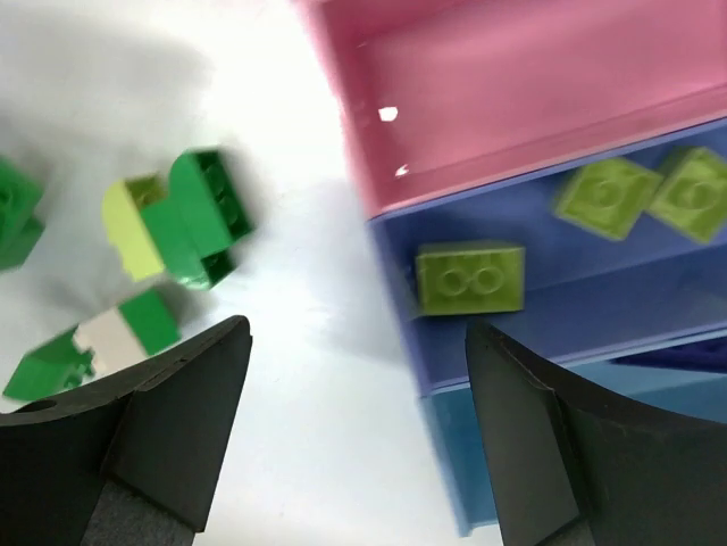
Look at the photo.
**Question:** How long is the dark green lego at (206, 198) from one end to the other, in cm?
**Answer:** 4.7 cm

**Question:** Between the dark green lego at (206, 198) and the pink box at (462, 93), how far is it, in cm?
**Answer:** 13.0 cm

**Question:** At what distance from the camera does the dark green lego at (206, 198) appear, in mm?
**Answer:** 206 mm

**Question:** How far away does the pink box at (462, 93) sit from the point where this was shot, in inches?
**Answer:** 8.3 in

